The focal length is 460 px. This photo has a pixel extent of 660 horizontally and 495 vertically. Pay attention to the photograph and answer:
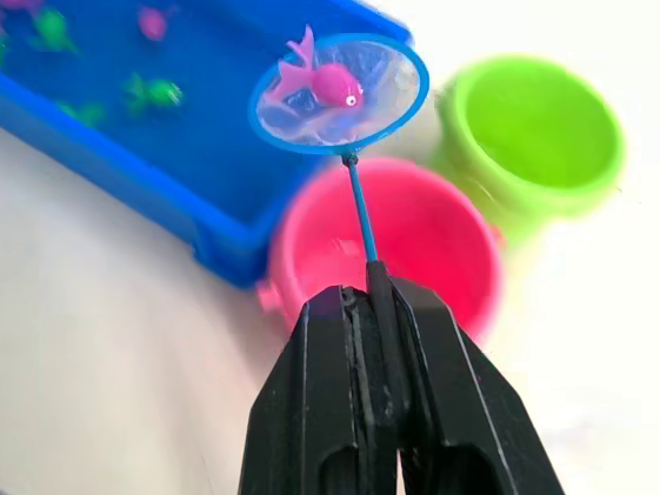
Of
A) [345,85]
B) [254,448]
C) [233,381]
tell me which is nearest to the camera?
[254,448]

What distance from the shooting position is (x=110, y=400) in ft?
0.854

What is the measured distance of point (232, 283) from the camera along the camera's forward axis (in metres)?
0.293

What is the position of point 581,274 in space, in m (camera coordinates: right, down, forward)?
(0.191, 0.021, 0.343)

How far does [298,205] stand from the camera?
22.7 cm

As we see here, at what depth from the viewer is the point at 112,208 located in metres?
0.303

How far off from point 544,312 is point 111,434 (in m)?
0.290

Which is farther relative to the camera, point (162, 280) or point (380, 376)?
point (162, 280)

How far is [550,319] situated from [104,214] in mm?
313

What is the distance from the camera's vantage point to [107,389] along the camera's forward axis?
26.2cm

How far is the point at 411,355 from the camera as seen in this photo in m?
0.067

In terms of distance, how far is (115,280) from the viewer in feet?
0.943

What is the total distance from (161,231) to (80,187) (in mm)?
62

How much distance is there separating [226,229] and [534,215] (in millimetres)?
173

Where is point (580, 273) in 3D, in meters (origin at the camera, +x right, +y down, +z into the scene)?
(0.190, 0.020, 0.343)

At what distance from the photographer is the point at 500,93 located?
306mm

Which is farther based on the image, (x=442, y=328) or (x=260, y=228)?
(x=260, y=228)

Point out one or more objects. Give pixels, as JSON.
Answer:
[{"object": "net", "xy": [340, 93]}]
